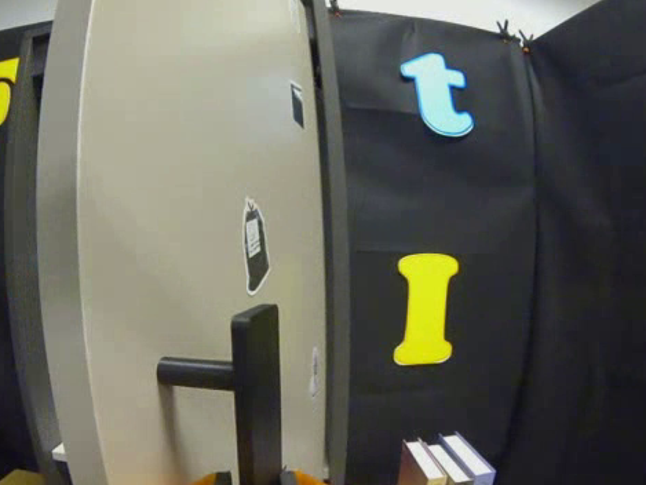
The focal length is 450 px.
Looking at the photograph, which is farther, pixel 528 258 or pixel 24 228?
pixel 528 258

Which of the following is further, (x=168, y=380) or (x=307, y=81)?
(x=307, y=81)

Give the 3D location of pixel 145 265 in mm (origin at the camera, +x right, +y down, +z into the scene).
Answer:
(-58, 8, 135)

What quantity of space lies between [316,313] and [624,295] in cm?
77.0

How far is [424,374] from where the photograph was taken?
1036 mm

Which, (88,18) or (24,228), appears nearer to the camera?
(88,18)

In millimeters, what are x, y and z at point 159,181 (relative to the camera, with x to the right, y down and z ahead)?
(-58, -26, 149)

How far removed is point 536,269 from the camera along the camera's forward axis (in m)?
1.078

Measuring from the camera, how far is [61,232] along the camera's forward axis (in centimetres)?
10.4

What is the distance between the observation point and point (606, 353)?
0.806m

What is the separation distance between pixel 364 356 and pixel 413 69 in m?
0.826

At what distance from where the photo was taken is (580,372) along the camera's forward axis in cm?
87.3

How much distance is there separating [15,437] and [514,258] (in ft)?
4.401

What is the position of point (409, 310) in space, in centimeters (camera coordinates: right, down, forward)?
(21.1, 18.1, 103.4)

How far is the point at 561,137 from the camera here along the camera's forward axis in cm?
100.0

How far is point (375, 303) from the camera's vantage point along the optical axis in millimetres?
1021

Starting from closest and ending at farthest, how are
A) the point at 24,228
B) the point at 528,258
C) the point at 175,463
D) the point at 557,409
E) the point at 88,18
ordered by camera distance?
1. the point at 88,18
2. the point at 175,463
3. the point at 24,228
4. the point at 557,409
5. the point at 528,258

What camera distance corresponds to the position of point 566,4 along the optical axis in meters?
1.206

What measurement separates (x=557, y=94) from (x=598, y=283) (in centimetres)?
55.6

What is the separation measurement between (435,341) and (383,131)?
0.586m

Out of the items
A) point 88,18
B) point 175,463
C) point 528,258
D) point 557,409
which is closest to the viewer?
point 88,18

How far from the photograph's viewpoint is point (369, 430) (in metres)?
1.015

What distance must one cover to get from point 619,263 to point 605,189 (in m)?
0.191
